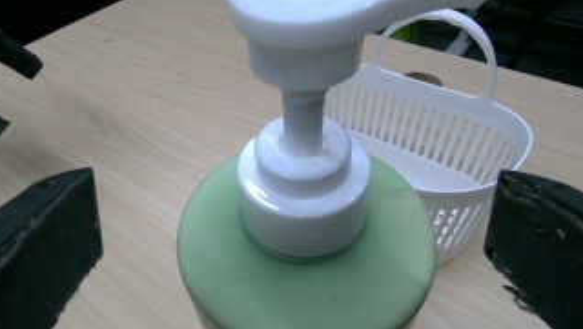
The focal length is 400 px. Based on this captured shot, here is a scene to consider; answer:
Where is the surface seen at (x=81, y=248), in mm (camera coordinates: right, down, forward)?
(-43, 17, 77)

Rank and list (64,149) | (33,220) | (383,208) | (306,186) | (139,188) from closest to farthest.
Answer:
(33,220)
(306,186)
(383,208)
(139,188)
(64,149)

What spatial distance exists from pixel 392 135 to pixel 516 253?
0.292 m

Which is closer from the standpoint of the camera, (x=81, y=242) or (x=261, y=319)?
(x=81, y=242)

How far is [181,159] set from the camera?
1.311ft

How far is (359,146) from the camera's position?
0.108 m

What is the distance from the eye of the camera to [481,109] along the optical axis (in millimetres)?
302

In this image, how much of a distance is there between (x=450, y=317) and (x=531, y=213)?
0.794 ft

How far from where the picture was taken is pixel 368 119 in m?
0.371

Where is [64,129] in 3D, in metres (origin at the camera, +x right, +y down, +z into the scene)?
(-0.262, -0.040, 0.434)

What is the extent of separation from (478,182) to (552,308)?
27.5 centimetres

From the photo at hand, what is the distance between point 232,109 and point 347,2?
40.1 cm

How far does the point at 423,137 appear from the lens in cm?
34.9

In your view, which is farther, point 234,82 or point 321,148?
point 234,82

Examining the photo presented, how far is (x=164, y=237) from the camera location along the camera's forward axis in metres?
0.333

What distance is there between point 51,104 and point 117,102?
87mm

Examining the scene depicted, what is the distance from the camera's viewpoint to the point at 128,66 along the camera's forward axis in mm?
529

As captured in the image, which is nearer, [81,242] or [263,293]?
[81,242]

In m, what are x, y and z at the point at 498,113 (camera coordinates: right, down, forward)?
(0.146, -0.037, 0.294)

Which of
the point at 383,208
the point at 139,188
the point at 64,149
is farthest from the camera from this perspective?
the point at 64,149

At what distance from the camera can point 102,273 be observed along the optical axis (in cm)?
30.7

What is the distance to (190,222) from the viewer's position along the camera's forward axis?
12.4cm

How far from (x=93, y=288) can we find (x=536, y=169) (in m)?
0.402
